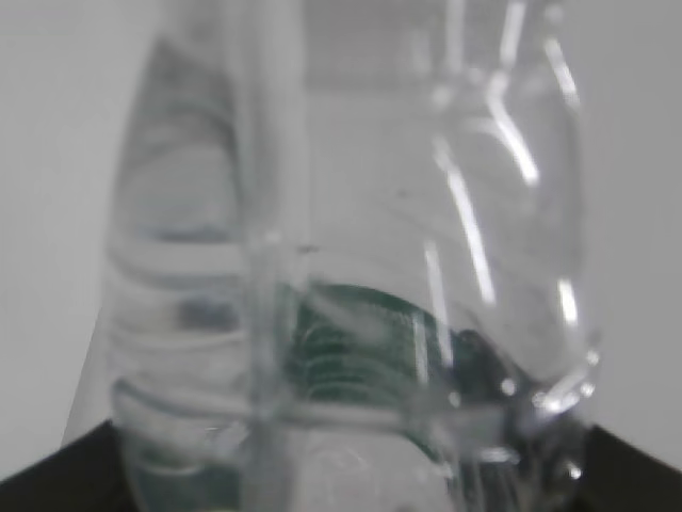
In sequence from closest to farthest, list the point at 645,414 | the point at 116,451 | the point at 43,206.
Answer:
1. the point at 116,451
2. the point at 645,414
3. the point at 43,206

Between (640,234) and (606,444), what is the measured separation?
29.1cm

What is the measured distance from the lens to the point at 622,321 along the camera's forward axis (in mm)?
327

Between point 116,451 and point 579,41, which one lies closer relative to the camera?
point 116,451

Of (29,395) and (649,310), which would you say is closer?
(649,310)

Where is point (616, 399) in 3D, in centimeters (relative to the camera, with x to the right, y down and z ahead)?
(16.9, 10.0, 32.7)

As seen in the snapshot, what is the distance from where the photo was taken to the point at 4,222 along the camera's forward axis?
40.7cm

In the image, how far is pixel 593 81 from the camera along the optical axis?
1.104 feet

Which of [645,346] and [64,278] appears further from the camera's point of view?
[64,278]

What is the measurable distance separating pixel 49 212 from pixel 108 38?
14.7 cm

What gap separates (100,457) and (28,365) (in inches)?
17.00

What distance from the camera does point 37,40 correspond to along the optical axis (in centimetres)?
36.7

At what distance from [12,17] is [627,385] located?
18.35 inches

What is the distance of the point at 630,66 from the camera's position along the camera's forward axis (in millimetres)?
331

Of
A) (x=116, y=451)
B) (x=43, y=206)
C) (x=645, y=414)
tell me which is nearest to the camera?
(x=116, y=451)

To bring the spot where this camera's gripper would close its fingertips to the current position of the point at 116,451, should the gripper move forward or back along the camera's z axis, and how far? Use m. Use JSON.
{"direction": "back", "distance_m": 0.049}

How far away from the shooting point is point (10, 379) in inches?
16.16

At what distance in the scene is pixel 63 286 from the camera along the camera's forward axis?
446 millimetres

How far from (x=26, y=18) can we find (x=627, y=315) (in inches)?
17.28

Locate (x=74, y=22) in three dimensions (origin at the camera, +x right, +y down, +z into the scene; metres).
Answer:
(-0.186, -0.148, 0.365)

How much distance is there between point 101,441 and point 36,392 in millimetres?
439

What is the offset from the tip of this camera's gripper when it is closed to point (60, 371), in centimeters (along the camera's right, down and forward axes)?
(-24.6, 9.2, 34.0)

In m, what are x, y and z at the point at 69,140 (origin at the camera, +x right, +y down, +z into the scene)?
(-0.207, -0.074, 0.399)

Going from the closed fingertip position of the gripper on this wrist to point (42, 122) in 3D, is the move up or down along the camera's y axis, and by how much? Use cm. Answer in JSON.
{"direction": "up", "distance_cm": 11.1}

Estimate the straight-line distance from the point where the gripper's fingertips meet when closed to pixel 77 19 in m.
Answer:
0.35

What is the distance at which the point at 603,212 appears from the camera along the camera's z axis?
332 mm

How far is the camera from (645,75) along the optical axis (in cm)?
32.8
